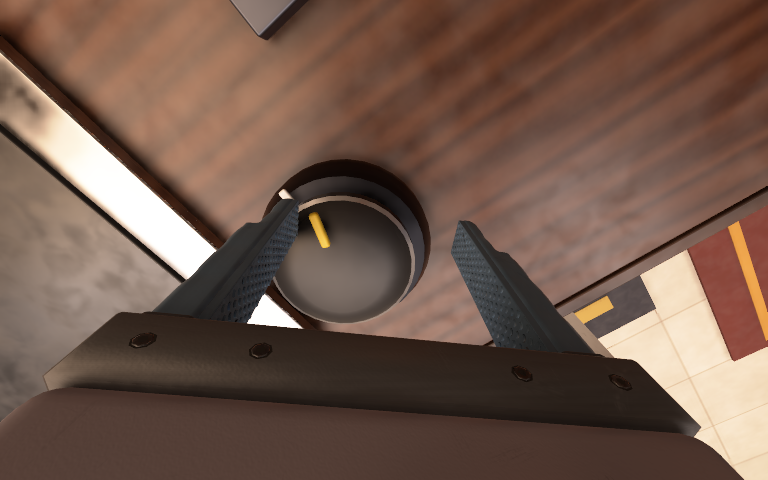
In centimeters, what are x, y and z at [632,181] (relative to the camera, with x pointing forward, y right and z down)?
(25.5, 19.7, -4.6)

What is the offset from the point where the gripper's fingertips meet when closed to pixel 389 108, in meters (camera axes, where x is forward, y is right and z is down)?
(0.021, 0.008, -0.085)

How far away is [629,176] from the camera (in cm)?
25.3

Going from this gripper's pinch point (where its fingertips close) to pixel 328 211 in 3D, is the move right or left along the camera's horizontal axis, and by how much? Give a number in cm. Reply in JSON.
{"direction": "left", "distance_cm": 3.1}

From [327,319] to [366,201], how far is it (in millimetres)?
94

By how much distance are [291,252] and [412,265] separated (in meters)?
0.08

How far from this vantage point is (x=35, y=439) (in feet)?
0.15

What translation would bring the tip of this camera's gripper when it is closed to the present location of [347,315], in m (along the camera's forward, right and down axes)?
(0.025, -0.022, 0.063)

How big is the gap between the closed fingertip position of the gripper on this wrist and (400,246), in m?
0.02

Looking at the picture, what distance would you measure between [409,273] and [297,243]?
8.1cm

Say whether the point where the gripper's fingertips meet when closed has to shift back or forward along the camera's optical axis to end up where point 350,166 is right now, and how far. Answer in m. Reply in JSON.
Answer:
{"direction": "forward", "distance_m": 0.020}

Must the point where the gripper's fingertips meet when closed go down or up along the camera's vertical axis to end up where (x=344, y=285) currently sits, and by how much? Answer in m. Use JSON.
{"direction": "down", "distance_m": 0.039}

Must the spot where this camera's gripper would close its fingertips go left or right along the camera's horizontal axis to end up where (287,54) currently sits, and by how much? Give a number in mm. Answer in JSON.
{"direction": "left", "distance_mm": 60}

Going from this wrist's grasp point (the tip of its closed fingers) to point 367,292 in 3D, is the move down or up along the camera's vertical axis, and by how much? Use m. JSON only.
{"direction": "down", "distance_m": 0.045}

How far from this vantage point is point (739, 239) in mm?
1283

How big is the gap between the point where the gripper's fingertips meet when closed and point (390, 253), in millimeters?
20

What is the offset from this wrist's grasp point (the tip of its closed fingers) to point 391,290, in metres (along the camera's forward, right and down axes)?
(0.019, 0.009, 0.044)

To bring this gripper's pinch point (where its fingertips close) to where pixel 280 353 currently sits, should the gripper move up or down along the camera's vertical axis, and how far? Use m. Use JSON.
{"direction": "down", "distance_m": 0.032}

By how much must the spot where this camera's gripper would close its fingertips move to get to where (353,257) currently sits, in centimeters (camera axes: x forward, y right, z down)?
(0.4, -1.6, 2.0)

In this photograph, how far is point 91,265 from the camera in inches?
9.85
